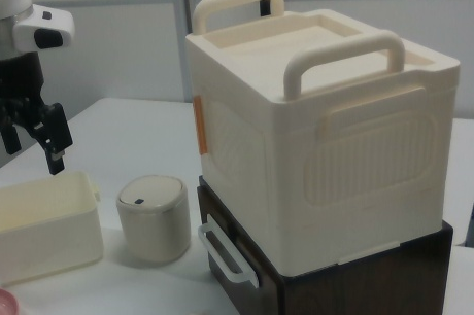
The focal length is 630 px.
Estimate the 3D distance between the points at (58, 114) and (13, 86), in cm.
6.2
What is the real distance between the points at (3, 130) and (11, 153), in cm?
3.8
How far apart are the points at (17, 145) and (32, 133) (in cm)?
10.0
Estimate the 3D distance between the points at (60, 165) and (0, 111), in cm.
10.4
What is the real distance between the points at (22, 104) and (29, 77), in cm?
4.2
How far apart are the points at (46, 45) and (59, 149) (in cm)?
13.0
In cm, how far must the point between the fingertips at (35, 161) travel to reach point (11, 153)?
4.4
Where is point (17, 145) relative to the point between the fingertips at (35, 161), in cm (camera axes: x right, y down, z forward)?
-3.1, -2.5, 2.0
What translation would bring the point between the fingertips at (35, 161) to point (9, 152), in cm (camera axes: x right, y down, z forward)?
-4.0, -1.4, 1.4
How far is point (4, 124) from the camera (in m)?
0.855
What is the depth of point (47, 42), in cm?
74.2
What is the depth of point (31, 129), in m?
0.808
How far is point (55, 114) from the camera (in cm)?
78.6
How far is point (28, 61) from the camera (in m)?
0.762
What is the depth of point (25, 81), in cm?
77.1
